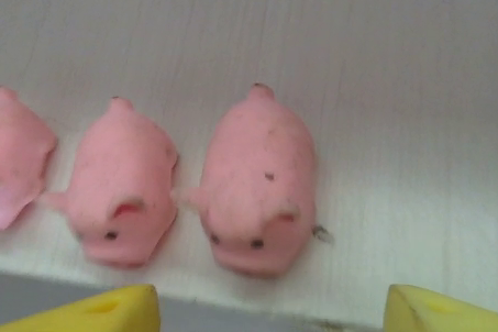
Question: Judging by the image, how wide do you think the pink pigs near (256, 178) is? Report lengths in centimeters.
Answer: I'd say 3.3 cm.

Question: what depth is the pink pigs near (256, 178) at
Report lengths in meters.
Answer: Roughly 0.105 m.

